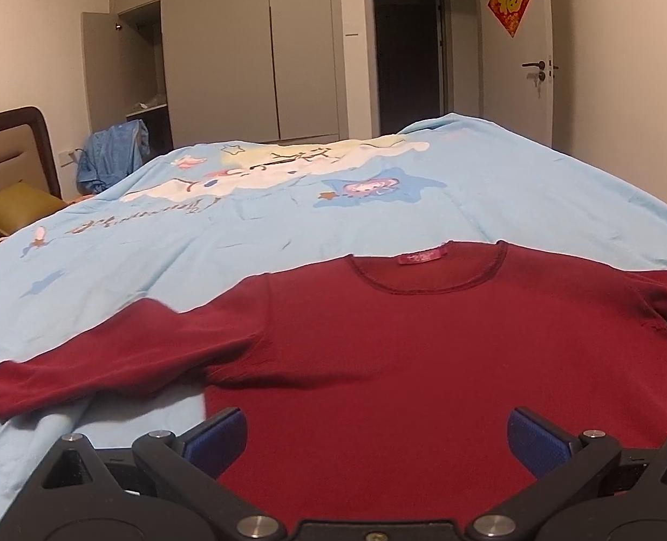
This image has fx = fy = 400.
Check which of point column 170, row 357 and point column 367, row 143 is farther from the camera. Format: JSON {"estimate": "point column 367, row 143"}
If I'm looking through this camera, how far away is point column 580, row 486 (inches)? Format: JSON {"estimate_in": 2.4}
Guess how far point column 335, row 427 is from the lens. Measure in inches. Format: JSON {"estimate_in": 10.4}
